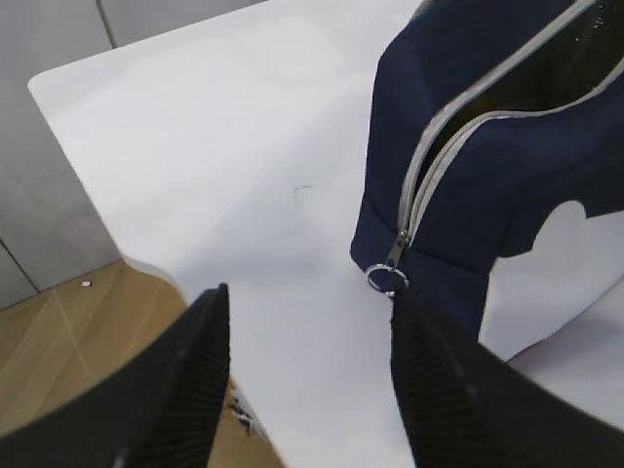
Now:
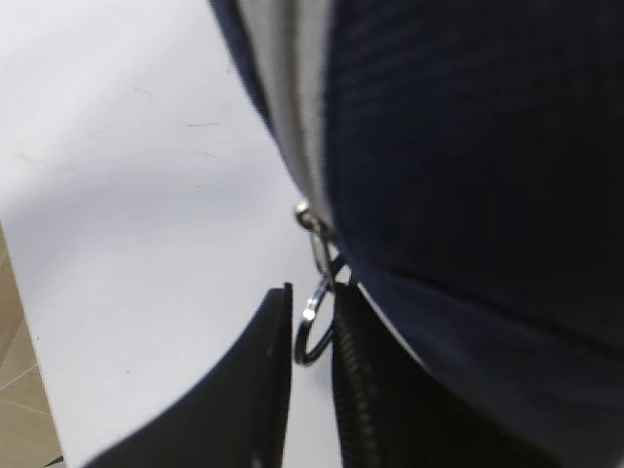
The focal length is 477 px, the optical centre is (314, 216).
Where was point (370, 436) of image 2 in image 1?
on the gripper
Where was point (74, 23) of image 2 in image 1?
[194, 178]
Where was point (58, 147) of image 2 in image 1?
[199, 242]
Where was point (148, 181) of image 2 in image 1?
[257, 260]
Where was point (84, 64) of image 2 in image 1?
[206, 201]
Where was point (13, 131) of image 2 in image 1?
[167, 233]
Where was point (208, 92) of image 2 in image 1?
[283, 219]
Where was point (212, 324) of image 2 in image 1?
[304, 324]
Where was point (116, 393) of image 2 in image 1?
[258, 356]
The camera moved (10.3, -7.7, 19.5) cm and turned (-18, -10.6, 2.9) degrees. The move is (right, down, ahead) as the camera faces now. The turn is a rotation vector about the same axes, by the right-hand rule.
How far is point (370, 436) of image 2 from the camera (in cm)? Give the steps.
Match in image 1: it moves with the camera, so can't triangulate
Depth by eye ≈ 6.3 cm
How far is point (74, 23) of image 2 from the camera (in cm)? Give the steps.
Match in image 1: (194, 178)
Lens distortion: small
Corrected for the turn = (194, 178) rotated by (18, 10.6, -2.9) degrees = (274, 26)
Parallax in x = 274 - 74 = 200 px
Pixels from centre = 274 - 314 = -40 px
Depth = (focal length × move right - pixels from centre × move ahead) / parallax = (477 × 10.3 - (-40) × 19.5) / 200 = (4913.1 - (-780)) / 200 = 5693.1 / 200 = 28.5 cm
